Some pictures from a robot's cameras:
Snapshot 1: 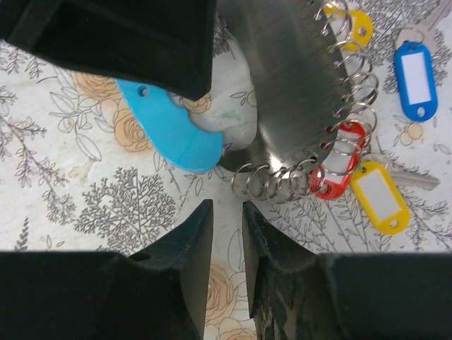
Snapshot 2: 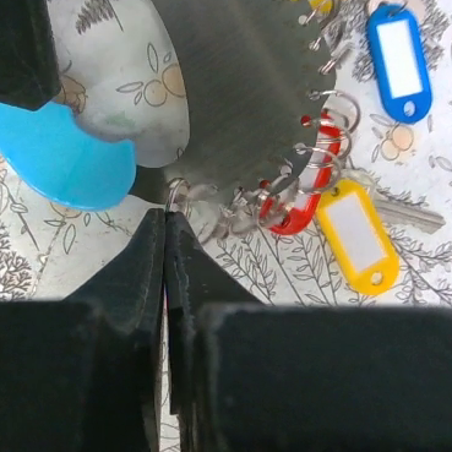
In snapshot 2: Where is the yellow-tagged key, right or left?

right

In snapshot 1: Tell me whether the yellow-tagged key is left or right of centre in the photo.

right

